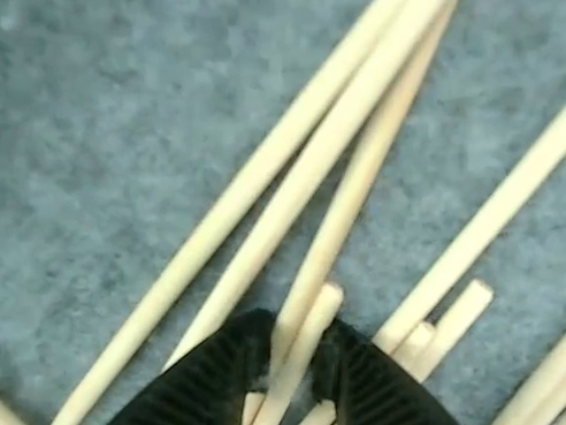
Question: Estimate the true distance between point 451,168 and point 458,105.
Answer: 12 millimetres

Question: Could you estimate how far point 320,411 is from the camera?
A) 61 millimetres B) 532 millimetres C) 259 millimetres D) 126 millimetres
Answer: D

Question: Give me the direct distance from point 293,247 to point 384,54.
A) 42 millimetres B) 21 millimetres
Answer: A

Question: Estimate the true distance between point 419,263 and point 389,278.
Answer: 7 millimetres

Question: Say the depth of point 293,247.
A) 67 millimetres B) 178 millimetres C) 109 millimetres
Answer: C

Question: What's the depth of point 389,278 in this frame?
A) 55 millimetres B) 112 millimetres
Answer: B

